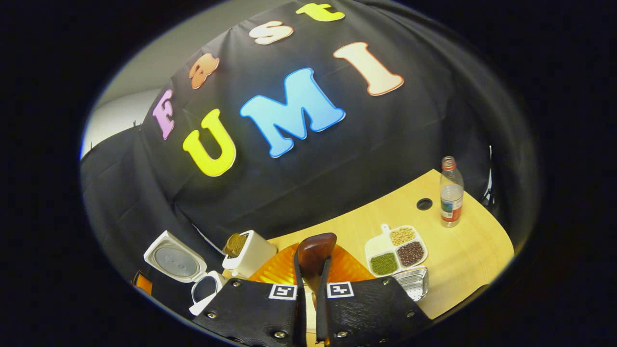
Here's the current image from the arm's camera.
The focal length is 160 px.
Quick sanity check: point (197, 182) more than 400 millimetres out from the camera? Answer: yes
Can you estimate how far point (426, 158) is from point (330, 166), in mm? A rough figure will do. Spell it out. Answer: four hundred sixty-three millimetres
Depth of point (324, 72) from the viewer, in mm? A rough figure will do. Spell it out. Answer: four hundred ninety-nine millimetres
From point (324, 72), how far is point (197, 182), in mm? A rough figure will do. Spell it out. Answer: eight hundred eighty-one millimetres
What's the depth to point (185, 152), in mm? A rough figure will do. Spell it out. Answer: six hundred thirty millimetres
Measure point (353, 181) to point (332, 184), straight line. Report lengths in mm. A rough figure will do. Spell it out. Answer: ninety-four millimetres
